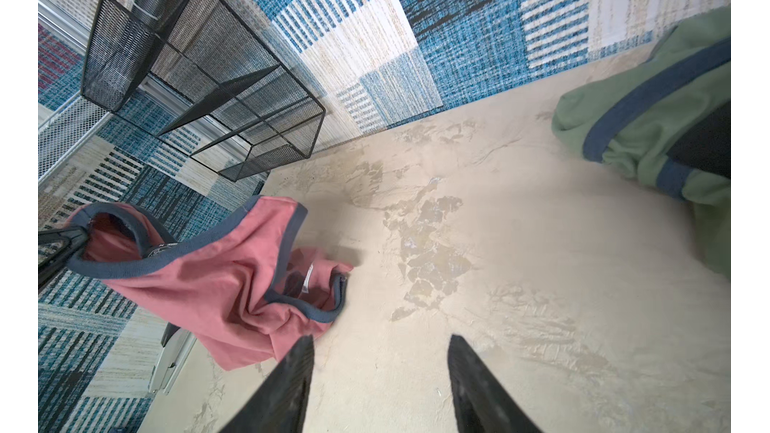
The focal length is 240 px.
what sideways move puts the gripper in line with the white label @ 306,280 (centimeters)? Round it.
11 to the left
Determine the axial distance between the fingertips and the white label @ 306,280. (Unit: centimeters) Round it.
23
